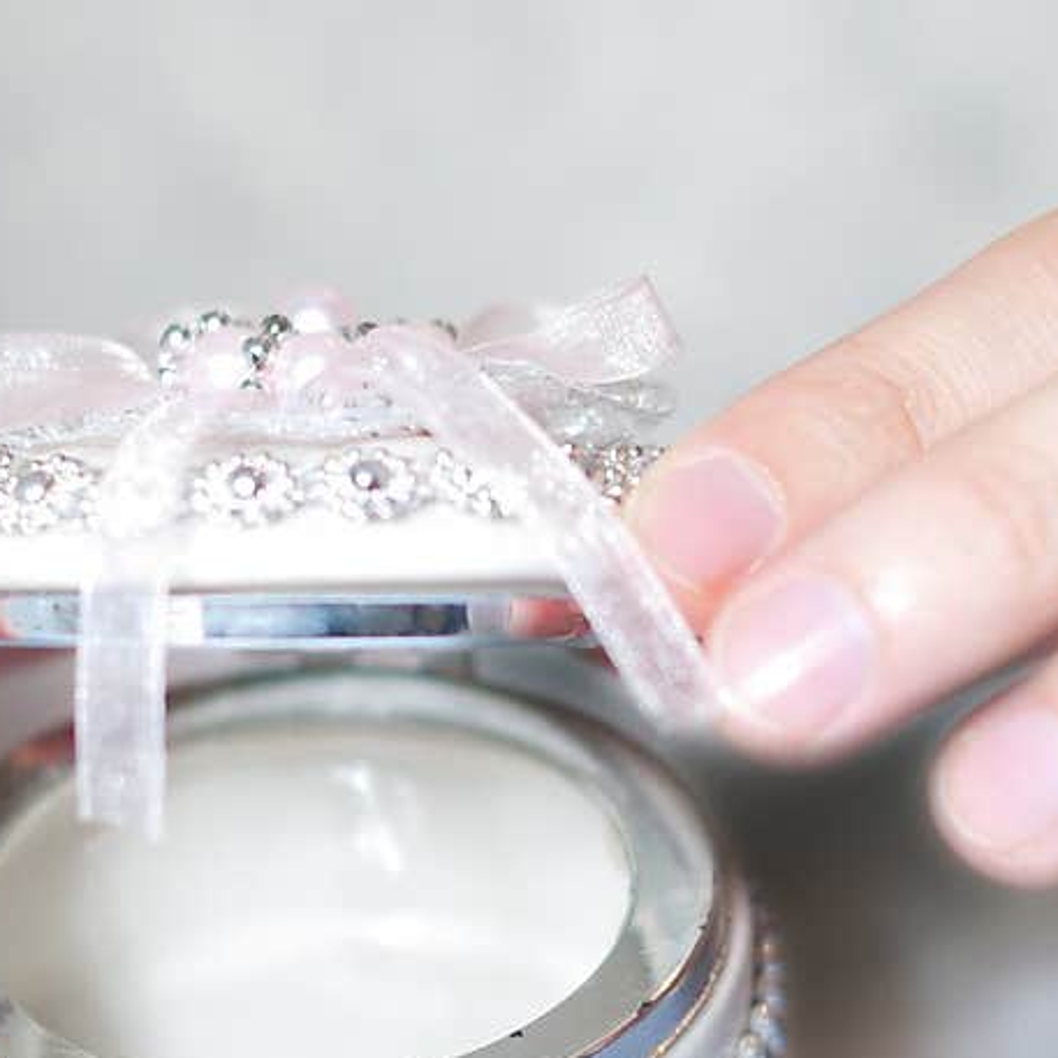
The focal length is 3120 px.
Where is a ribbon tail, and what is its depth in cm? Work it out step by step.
Pixel: (130, 623)
Edge pixels: (109, 823), (163, 403)
Size in pixels = √((163 - 109)² + (823 - 403)²) = 423 px
True size ≈ 3.0 cm
Depth = focal length × true size / size in pixels = 3120 × 3.0 / 423 = 22.1 cm
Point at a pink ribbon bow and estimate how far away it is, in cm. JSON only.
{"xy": [329, 399], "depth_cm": 23.5}
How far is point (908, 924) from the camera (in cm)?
32.2
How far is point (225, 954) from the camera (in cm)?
29.6
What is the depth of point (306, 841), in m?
0.297
